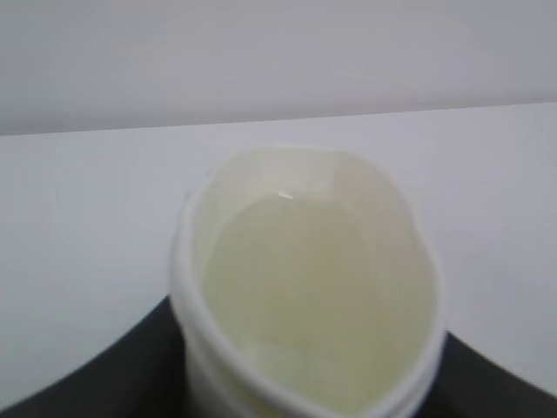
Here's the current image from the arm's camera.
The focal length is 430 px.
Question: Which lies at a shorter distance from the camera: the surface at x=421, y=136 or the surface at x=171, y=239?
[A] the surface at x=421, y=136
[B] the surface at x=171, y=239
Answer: [B]

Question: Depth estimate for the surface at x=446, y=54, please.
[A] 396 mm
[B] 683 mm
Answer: [A]

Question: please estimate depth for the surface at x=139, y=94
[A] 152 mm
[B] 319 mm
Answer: [B]

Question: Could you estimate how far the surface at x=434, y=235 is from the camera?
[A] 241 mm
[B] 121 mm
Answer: [A]

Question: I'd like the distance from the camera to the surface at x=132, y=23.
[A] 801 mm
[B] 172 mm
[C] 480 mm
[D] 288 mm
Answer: [D]

